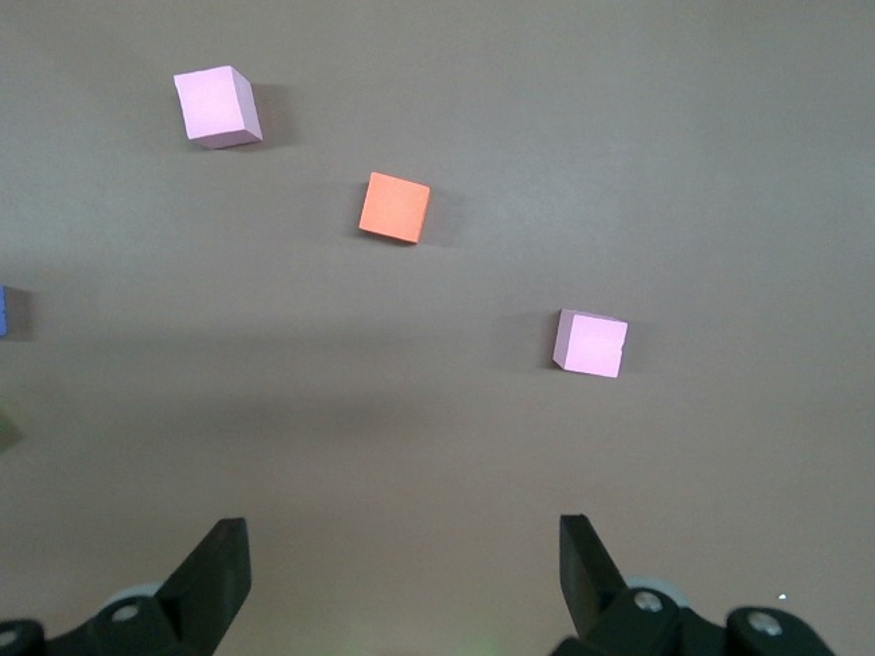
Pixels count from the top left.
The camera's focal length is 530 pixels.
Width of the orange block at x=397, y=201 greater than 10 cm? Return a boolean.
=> False
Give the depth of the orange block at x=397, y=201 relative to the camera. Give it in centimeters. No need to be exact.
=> 55
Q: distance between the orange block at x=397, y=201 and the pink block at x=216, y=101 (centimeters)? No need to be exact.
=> 21
